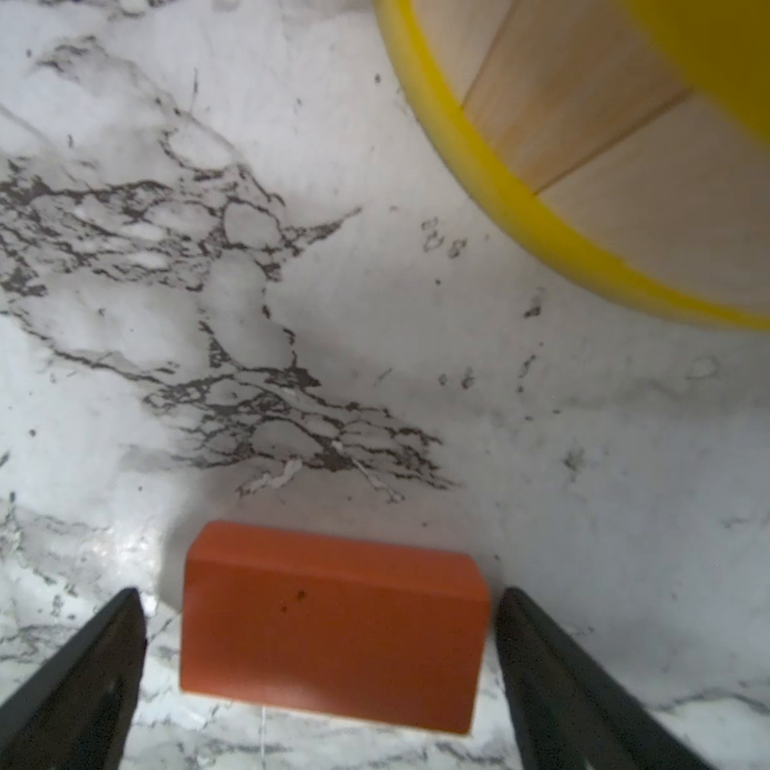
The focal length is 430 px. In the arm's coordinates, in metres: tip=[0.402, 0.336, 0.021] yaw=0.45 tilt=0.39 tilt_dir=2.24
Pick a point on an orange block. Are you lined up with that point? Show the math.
Orange block: pixel (333, 634)
Spot straight below the gripper: (317, 615)
Error right in the image ≈ 0.005 m
Error up in the image ≈ 0.003 m
Image right, in the arm's axes = (cos(yaw), sin(yaw)) = (cos(0.45), sin(0.45)) = (0.900, 0.435)
Image up, in the arm's axes = (-sin(yaw), cos(yaw)) = (-0.435, 0.900)
Move = error right × image right + error up × image up = 0.005 × (0.900, 0.435) + 0.003 × (-0.435, 0.900) = (0.003, 0.005) m
New position = tip + move = (0.402, 0.336) + (0.003, 0.005) = (0.405, 0.341) m
Distance to move = √(0.003² + 0.005²) = 0.006 m
Lined up (within 0.02 m)? 0.006 < 0.02, so yes
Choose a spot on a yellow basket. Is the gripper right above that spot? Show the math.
Yellow basket: pixel (590, 167)
Spot straight below the gripper: (317, 615)
Error right in the image ≈ 0.040 m
Error up in the image ≈ 0.077 m
Image right, in the arm's axes = (cos(yaw), sin(yaw)) = (cos(0.45), sin(0.45)) = (0.900, 0.435)
Image up, in the arm's axes = (-sin(yaw), cos(yaw)) = (-0.435, 0.900)
Move = error right × image right + error up × image up = 0.040 × (0.900, 0.435) + 0.077 × (-0.435, 0.900) = (0.003, 0.087) m
New position = tip + move = (0.402, 0.336) + (0.003, 0.087) = (0.405, 0.423) m
Distance to move = √(0.003² + 0.087²) = 0.087 m
Lined up (within 0.02 m)? 0.087 ≥ 0.02, so no
